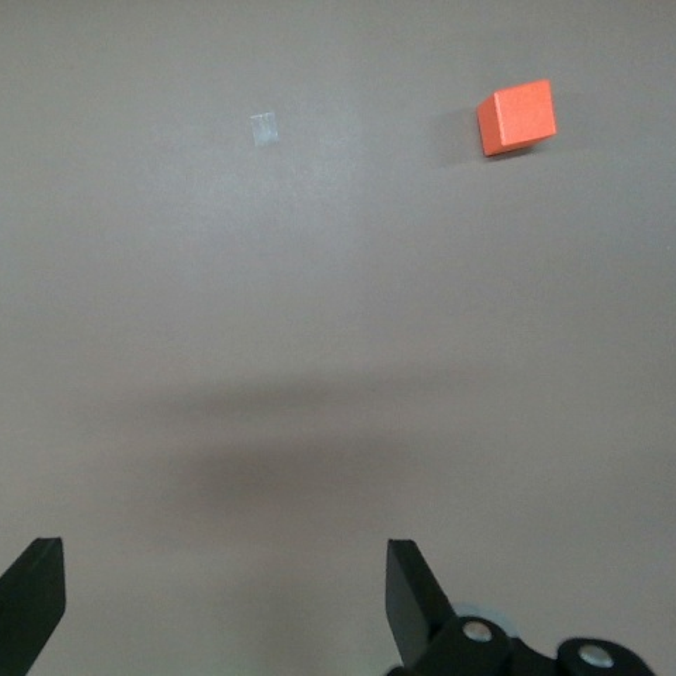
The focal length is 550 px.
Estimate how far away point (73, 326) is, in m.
0.59
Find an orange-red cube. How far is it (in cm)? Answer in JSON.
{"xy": [516, 116], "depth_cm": 49.9}
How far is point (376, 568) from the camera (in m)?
0.61
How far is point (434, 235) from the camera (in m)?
0.55
